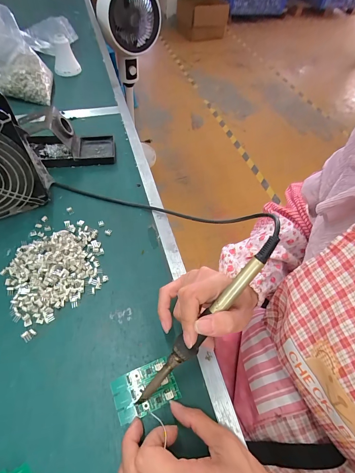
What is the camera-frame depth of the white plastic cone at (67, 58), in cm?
63.3
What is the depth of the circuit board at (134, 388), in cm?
25.5
